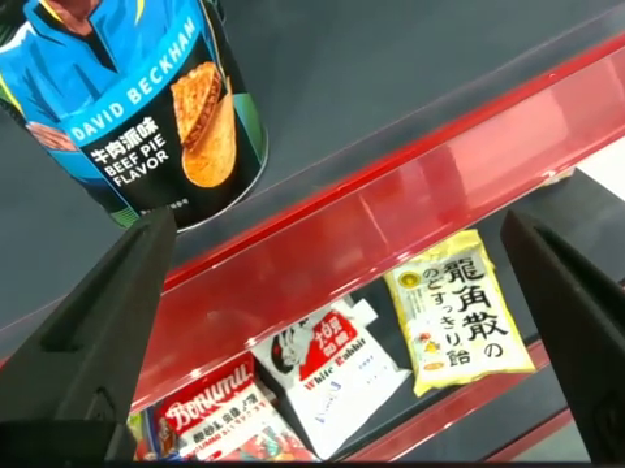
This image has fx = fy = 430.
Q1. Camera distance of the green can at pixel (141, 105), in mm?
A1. 110

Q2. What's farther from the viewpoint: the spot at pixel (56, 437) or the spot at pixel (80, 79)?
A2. spot at pixel (80, 79)

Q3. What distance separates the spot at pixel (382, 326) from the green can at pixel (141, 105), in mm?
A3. 474

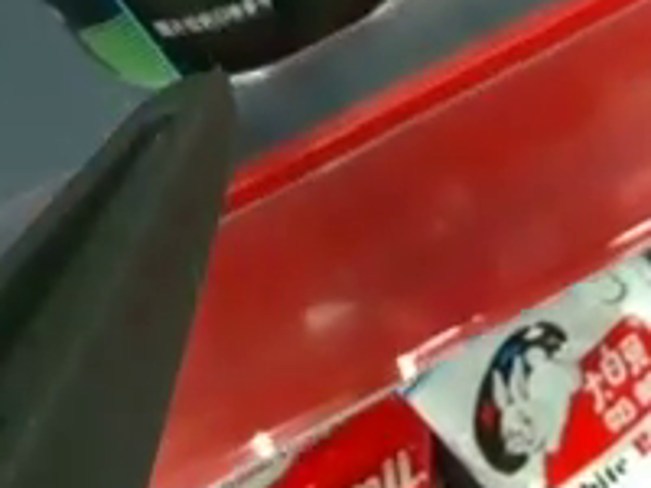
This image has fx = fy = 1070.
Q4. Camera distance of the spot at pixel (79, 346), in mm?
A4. 94

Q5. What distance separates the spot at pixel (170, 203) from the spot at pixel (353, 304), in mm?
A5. 48

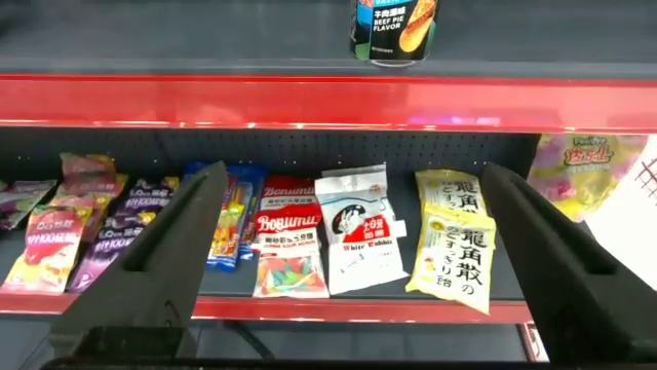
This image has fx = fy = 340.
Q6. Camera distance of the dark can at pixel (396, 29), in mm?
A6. 236

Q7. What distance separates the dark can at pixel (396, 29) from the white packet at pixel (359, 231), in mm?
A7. 421

